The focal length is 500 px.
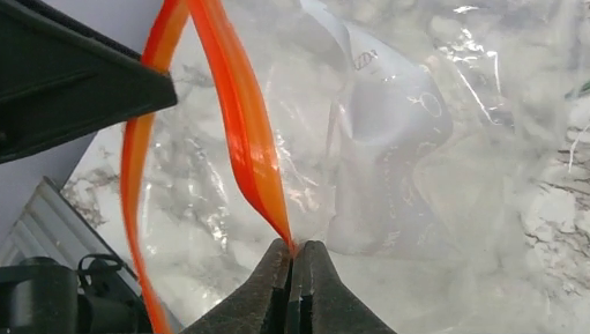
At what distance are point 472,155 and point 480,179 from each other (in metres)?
0.022

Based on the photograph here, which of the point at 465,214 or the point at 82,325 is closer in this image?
the point at 465,214

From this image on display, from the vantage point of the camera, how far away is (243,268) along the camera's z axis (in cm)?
47.3

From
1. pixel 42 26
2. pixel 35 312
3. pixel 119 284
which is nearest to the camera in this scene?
pixel 42 26

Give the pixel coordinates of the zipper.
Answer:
(226, 58)

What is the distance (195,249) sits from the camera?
1.689 ft

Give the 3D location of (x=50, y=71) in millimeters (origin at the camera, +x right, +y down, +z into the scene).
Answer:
(-98, -38, 206)

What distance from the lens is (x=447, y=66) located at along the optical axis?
1.418 feet

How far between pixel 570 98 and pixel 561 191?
0.240 ft

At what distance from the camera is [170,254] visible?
0.530 metres

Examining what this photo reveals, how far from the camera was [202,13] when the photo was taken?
111 millimetres

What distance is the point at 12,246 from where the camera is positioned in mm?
696

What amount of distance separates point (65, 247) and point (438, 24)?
50.7 cm

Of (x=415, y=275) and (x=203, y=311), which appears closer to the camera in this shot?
(x=415, y=275)

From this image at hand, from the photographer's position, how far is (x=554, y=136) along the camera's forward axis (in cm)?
36.2

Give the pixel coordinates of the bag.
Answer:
[428, 104]

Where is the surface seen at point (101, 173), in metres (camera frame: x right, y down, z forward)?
(-0.245, 0.009, 0.647)

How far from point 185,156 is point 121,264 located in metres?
0.137

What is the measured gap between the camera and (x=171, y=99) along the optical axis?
0.758 feet
